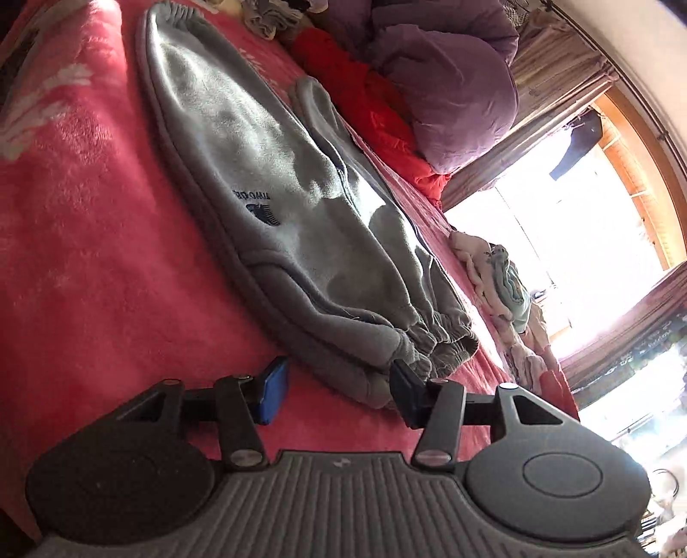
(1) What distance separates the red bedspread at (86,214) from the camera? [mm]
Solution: 95 millimetres
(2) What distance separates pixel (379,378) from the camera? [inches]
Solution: 7 inches
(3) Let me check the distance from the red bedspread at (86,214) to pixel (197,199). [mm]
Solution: 65 millimetres
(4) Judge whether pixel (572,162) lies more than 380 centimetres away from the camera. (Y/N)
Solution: N
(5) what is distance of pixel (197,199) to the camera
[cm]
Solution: 15 centimetres
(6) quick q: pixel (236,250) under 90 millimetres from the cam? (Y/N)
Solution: N
